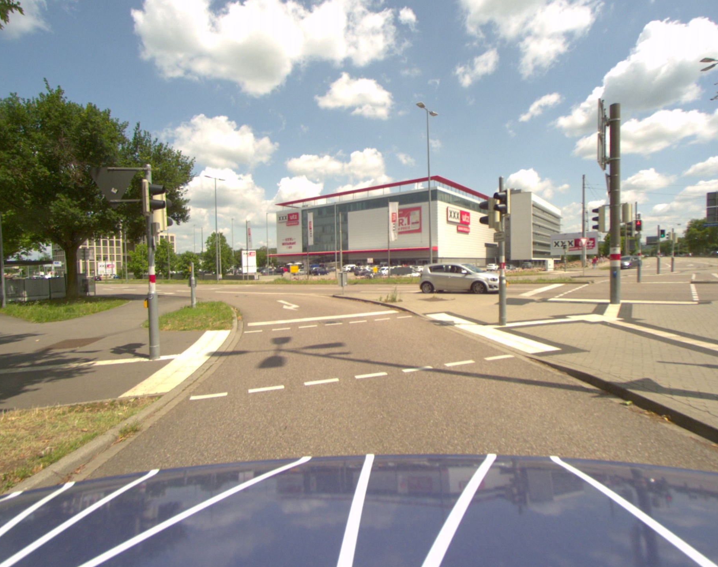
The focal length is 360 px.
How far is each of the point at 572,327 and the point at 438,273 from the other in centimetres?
971

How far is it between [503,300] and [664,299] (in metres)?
5.62

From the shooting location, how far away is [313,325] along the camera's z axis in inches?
423

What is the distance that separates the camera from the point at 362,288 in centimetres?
2484

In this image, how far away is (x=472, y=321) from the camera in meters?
10.2

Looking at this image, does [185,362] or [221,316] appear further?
[221,316]

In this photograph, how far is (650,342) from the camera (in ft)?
22.3

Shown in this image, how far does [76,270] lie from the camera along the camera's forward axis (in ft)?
70.0

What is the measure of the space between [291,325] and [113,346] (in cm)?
441

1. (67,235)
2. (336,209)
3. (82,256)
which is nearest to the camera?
(67,235)

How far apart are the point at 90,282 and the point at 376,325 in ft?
75.8

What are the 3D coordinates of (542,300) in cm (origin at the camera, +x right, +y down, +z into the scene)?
(725, 67, 1397)

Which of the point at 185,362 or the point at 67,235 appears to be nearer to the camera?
the point at 185,362

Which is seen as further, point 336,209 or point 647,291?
point 336,209

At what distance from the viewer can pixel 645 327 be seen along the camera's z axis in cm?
827

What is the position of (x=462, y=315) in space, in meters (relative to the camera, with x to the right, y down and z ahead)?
(3.28, 1.00, 11.29)

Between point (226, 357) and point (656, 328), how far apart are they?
31.3 ft

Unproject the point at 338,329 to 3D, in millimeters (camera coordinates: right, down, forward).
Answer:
(-548, 1254, 9841)

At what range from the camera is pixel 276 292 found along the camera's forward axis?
2504cm

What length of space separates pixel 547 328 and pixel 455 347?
2.97 metres

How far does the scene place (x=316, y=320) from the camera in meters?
11.7

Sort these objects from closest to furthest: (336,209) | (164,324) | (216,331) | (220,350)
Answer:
(220,350) → (216,331) → (164,324) → (336,209)

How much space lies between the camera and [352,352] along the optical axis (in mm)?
7237
